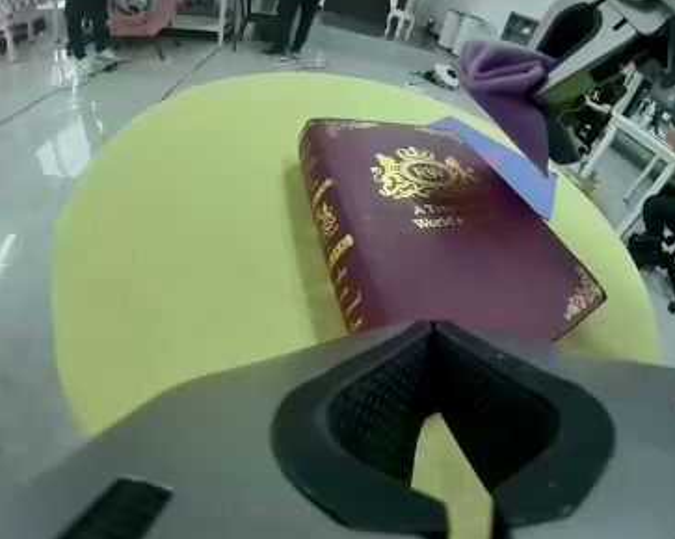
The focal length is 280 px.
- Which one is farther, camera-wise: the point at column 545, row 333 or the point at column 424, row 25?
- The point at column 424, row 25.
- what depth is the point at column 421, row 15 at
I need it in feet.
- Around 12.9 feet.
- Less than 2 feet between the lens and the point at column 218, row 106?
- Yes.
